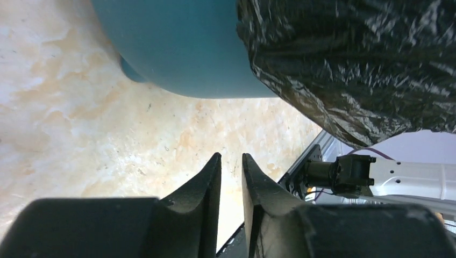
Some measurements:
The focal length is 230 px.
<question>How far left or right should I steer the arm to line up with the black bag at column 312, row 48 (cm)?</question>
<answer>right: 3.3 cm</answer>
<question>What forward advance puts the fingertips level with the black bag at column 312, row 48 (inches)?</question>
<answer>0.2 in</answer>
